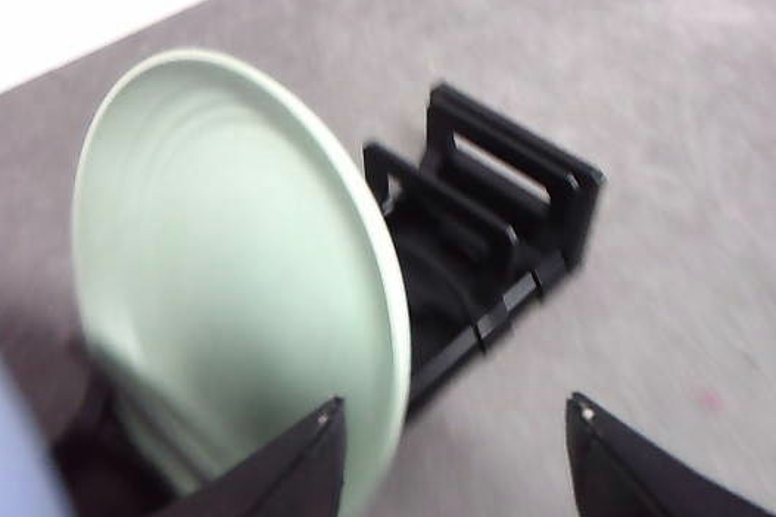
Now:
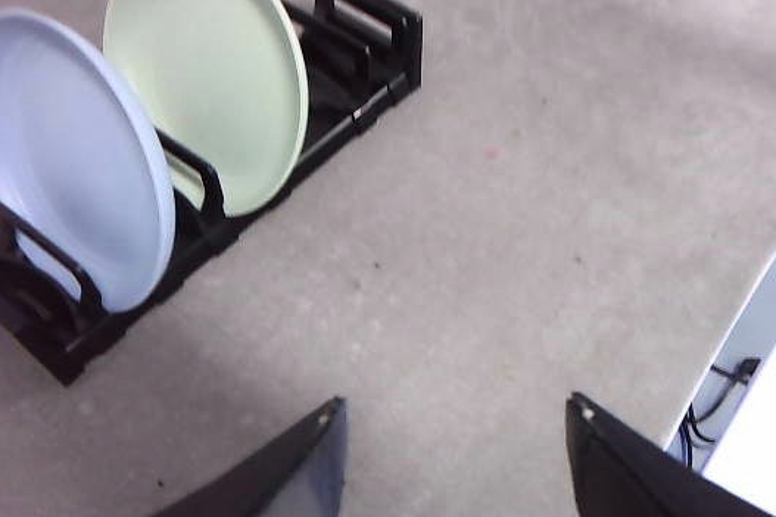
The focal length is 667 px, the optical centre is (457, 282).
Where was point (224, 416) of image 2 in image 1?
out of view
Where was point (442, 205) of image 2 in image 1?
hidden
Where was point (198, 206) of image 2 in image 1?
hidden
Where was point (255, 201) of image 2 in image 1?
hidden
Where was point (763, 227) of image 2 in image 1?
out of view
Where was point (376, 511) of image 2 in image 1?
out of view
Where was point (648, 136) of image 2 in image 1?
out of view
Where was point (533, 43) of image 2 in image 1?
[756, 198]
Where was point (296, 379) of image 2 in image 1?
out of view
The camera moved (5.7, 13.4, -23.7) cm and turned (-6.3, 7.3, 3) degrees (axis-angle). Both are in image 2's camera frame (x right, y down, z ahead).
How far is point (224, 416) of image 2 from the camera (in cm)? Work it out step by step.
Same point in image 1: out of view, so can't triangulate
Estimated depth: about 46.1 cm
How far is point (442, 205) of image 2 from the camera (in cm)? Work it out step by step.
Same point in image 1: hidden, so can't triangulate
Estimated depth: about 57.2 cm
